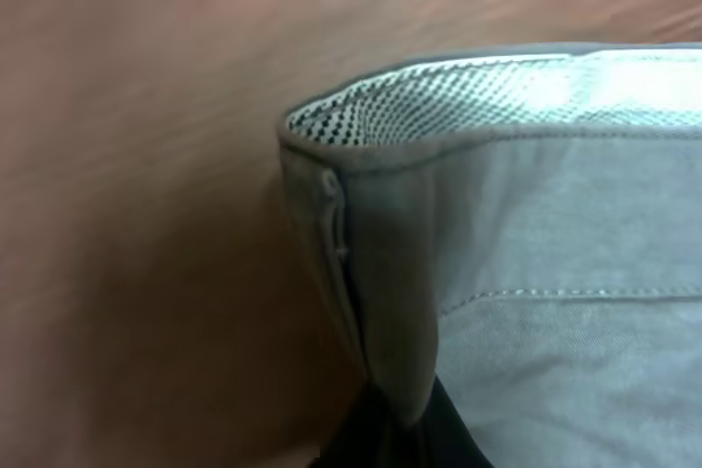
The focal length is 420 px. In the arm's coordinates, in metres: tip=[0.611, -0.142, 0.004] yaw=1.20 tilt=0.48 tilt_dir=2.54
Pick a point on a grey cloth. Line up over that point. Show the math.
Grey cloth: pixel (568, 261)
Where the gripper would land: (398, 376)
Offset right in the picture ~ 0.043 m
Offset up in the picture ~ 0.027 m
Picture right, in the arm's axes = (cos(yaw), sin(yaw)) = (cos(1.20), sin(1.20)) = (0.362, 0.932)
Picture up, in the arm's axes = (-sin(yaw), cos(yaw)) = (-0.932, 0.362)
Move = offset right * picture right + offset up * picture up = 0.043 * (0.362, 0.932) + 0.027 * (-0.932, 0.362) = (-0.010, 0.050) m
Target = tip + move = (0.611, -0.142) + (-0.010, 0.050) = (0.601, -0.092) m
Distance to move = sqrt((-0.010)**2 + 0.050**2) = 0.051 m
Lined up already (within 0.02 m)? 0.051 >= 0.02, so no
